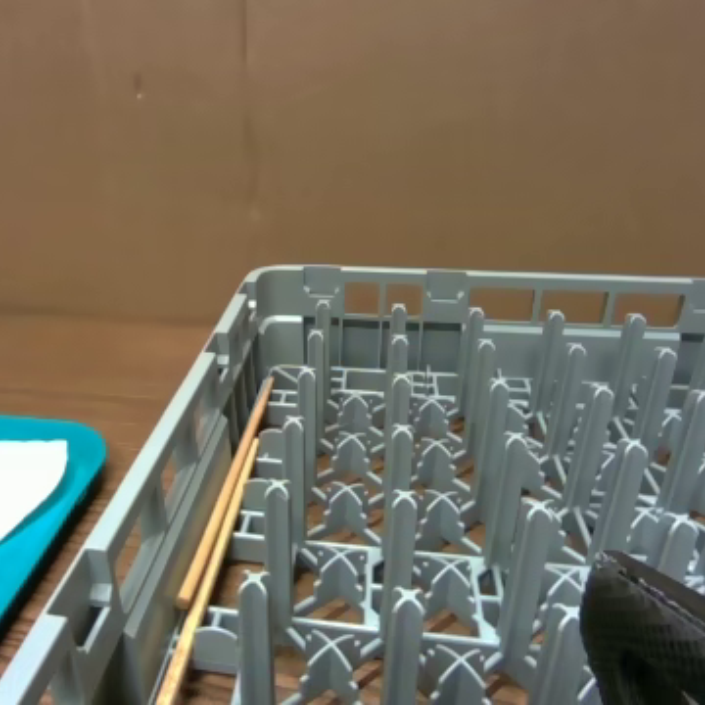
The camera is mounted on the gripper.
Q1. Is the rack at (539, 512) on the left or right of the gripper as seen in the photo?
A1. Right, no doubt.

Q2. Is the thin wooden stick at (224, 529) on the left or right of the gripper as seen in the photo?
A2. Left, no doubt.

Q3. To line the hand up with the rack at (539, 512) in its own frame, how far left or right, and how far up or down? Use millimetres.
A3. To center the rack at (539, 512) on the tool axis, the gripper moves 104 millimetres to the right and 93 millimetres down.

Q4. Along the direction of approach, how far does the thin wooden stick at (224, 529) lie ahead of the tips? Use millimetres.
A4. Approximately 200 millimetres.

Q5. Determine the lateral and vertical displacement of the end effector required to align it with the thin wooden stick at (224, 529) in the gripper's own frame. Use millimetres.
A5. Shift 30 millimetres to the left and 160 millimetres down.

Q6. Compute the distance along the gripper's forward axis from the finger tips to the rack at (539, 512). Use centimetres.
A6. That'd be 13 centimetres.

